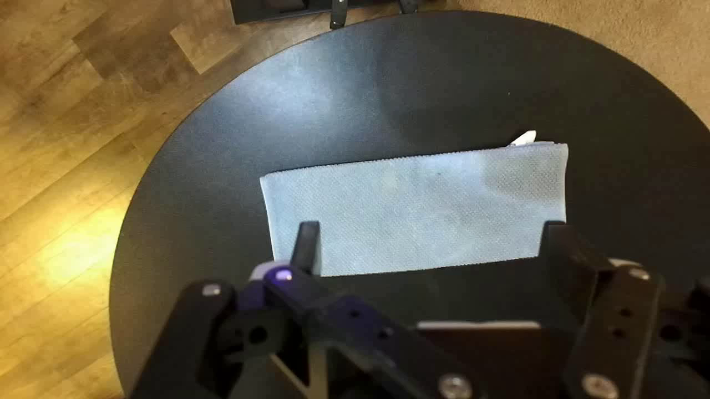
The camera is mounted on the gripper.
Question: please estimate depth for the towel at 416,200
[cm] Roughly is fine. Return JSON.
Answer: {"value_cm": 58}

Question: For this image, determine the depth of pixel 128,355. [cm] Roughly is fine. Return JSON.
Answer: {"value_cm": 68}

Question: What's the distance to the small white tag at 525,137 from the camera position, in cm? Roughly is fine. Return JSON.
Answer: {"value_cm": 56}

